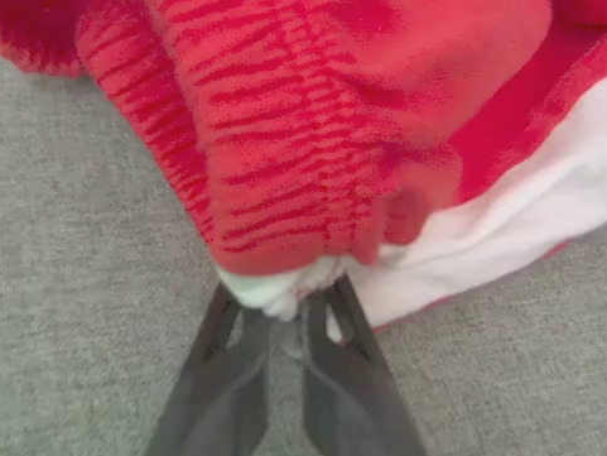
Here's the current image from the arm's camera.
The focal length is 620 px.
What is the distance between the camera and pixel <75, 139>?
13.5 centimeters
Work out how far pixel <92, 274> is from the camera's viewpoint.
11.8 centimeters
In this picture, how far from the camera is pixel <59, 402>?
10.4 centimeters
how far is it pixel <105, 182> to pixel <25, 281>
2.6 centimeters
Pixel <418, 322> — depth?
12.8 centimeters
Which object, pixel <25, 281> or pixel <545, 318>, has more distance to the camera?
pixel <545, 318>
